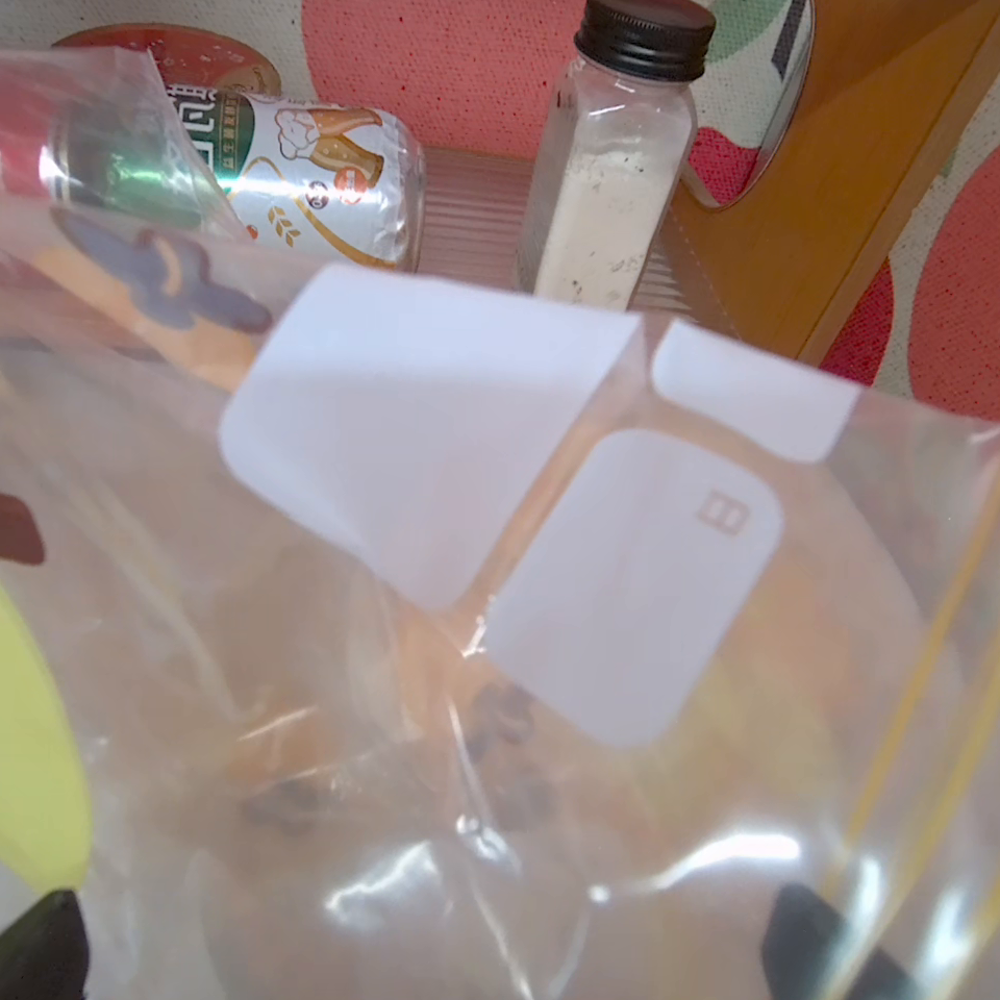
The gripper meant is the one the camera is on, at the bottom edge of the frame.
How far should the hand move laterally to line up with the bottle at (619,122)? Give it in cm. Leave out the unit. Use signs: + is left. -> -6.4
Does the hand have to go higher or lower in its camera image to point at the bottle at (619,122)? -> up
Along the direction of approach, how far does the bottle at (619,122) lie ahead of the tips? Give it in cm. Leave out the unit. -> 20.2
